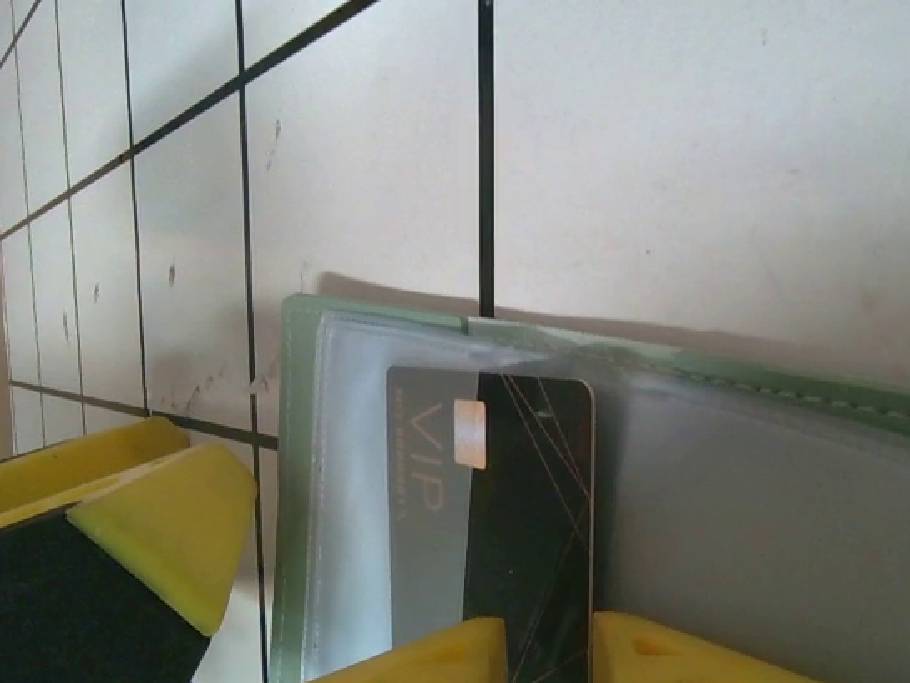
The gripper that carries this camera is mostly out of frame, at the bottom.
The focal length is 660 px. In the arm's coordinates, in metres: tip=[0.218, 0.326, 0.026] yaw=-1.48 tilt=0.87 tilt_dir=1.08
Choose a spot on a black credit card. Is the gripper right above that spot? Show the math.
Black credit card: pixel (538, 501)
Going straight down, the gripper lands at: (586, 635)
Offset right in the image ≈ -0.008 m
Offset up in the image ≈ 0.019 m
Image right, in the arm's axes = (cos(yaw), sin(yaw)) = (cos(-1.48), sin(-1.48)) = (0.091, -0.996)
Image up, in the arm's axes = (-sin(yaw), cos(yaw)) = (0.996, 0.091)
Move = offset right · image right + offset up · image up = -0.008 · (0.091, -0.996) + 0.019 · (0.996, 0.091) = (0.018, 0.010) m
New position = tip + move = (0.218, 0.326) + (0.018, 0.010) = (0.236, 0.336) m
Length of the move = √(0.018² + 0.010²) = 0.021 m
Lined up (within 0.02 m)? 0.021 ≥ 0.02, so no
